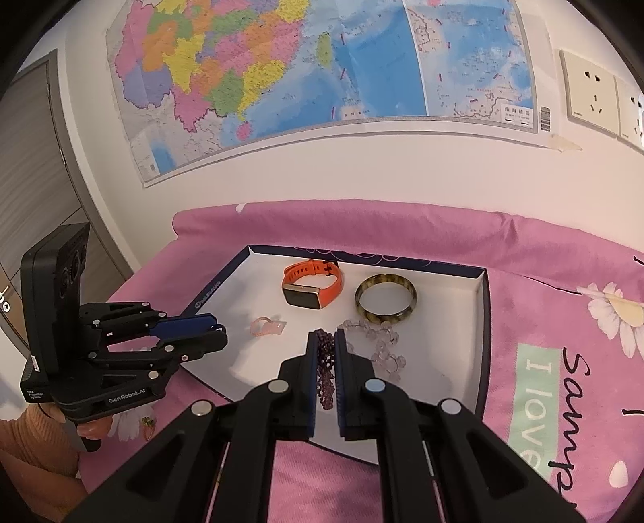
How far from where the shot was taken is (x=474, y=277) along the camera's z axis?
0.688ft

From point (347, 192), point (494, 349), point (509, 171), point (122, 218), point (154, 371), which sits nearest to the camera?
point (154, 371)

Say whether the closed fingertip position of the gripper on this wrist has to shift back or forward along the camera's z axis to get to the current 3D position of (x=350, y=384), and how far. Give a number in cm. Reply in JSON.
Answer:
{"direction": "back", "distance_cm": 4.8}

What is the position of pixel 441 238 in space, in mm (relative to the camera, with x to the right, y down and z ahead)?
(149, -51, 284)

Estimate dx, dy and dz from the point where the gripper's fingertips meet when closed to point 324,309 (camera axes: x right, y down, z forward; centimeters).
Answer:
(-0.1, -0.5, 12.2)

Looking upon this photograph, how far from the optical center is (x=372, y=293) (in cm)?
25.2

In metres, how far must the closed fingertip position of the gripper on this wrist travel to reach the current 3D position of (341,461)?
0.09

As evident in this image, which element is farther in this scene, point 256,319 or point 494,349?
point 256,319

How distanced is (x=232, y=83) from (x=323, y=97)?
161 millimetres

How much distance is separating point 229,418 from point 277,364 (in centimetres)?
14.8

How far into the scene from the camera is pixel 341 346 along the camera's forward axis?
10.3 centimetres

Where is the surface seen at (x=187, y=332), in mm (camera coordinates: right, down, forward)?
(-116, 46, 184)

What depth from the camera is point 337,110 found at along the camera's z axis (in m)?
0.26

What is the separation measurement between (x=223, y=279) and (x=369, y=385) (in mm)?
270

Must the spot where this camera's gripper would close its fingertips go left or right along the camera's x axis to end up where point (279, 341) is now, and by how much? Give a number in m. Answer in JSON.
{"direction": "left", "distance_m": 0.044}

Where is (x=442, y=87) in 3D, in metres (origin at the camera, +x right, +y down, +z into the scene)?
(0.130, -0.208, 0.184)

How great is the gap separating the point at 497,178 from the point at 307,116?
0.26m

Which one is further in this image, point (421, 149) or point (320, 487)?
point (421, 149)

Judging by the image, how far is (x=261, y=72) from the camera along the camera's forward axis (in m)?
0.25

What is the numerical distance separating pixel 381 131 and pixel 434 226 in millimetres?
135

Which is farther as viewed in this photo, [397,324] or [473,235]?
[473,235]

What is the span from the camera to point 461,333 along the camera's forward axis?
7.49 inches

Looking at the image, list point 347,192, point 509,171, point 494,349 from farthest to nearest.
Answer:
point 347,192 → point 509,171 → point 494,349

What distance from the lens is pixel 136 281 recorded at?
41.4 cm

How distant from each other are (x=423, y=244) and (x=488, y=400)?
212 mm

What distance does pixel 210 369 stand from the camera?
0.724 ft

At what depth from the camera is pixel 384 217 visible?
1.023ft
